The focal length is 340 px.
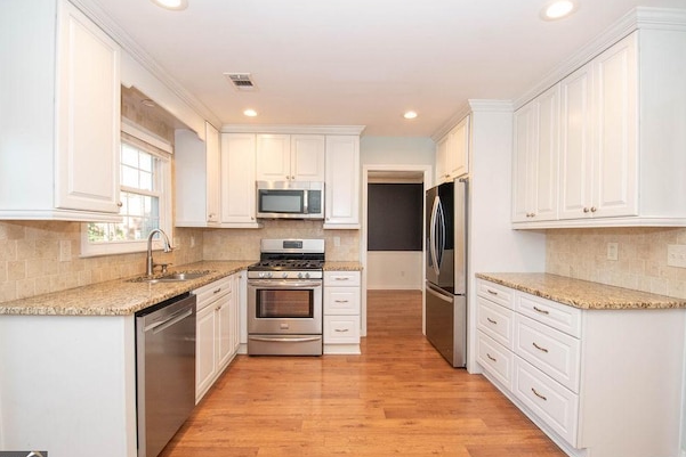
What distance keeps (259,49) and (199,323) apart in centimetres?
187

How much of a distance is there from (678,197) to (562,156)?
2.33 feet

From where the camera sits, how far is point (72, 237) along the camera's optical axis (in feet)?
6.60

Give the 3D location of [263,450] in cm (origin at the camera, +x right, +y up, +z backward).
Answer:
(-46, -129, -193)

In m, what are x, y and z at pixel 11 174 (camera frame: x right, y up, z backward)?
(-1.52, 0.24, -1.52)

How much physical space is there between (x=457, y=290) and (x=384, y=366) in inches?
38.9

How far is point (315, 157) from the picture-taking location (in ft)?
12.1

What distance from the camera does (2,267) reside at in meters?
1.58

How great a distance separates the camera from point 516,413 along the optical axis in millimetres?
2355

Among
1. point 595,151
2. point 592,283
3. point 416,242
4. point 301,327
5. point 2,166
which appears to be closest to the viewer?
point 2,166

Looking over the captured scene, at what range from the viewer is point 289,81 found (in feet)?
8.40

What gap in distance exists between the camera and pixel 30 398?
5.02 feet

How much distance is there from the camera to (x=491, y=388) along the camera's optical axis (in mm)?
2734

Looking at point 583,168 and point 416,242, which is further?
point 416,242

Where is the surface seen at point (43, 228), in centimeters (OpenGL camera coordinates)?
(-164, 0, -182)

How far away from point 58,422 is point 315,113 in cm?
287

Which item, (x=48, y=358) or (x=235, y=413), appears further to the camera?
(x=235, y=413)

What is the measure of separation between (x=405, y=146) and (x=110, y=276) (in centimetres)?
330

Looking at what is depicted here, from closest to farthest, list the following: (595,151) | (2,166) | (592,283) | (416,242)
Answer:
(2,166) → (595,151) → (592,283) → (416,242)

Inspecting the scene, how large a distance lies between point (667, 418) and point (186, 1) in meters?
3.32

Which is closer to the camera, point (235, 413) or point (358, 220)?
point (235, 413)

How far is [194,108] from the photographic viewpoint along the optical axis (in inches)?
118

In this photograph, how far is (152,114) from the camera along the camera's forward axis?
287 cm
